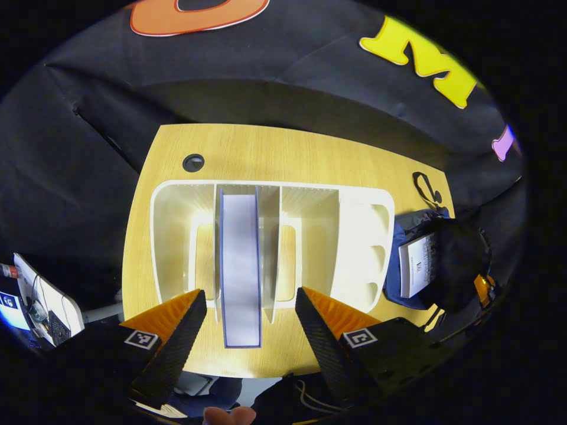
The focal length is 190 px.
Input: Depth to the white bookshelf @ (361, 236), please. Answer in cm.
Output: Maybe 23.8cm.
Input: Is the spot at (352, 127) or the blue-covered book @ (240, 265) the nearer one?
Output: It's the blue-covered book @ (240, 265).
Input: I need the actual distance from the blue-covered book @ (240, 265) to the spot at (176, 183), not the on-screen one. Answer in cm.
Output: 14.3cm
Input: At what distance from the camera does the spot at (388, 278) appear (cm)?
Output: The spot at (388, 278) sits about 39.3cm away.
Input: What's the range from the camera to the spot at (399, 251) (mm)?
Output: About 405mm from the camera.
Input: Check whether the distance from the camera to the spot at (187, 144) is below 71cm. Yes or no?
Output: yes
